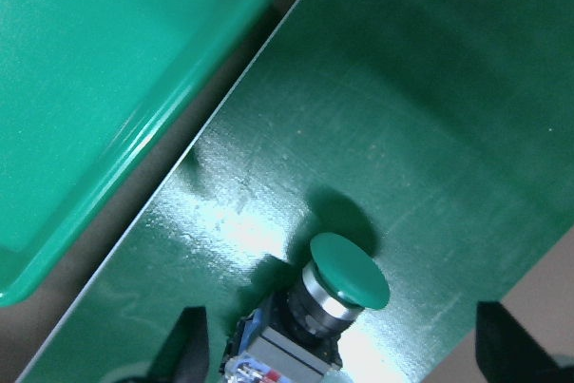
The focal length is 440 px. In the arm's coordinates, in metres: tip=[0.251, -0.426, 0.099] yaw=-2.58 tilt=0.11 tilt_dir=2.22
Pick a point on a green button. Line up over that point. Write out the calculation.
Green button: at (328, 300)
Going straight down, the gripper lands at: (337, 302)
Error right in the image ≈ -0.003 m
Error up in the image ≈ 0.001 m
Image right, in the arm's axes = (cos(yaw), sin(yaw)) = (cos(-2.58), sin(-2.58)) = (-0.846, -0.533)
Image up, in the arm's axes = (-sin(yaw), cos(yaw)) = (0.533, -0.846)
Move = error right × image right + error up × image up = -0.003 × (-0.846, -0.533) + 0.001 × (0.533, -0.846) = (0.003, 0.001) m
Goal = tip + move = (0.251, -0.426) + (0.003, 0.001) = (0.254, -0.425) m
Length of the move = √(0.003² + 0.001²) = 0.003 m
Lined up before the move (within 0.02 m)? 0.003 < 0.02, so yes
